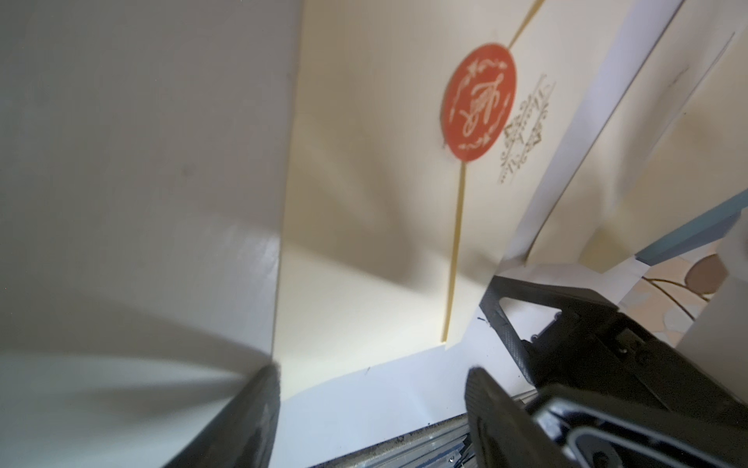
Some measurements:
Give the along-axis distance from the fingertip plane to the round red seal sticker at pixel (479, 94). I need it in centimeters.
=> 3.1 centimeters
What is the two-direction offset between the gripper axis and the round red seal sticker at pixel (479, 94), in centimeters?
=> Right 3.4 centimeters, up 8.7 centimeters
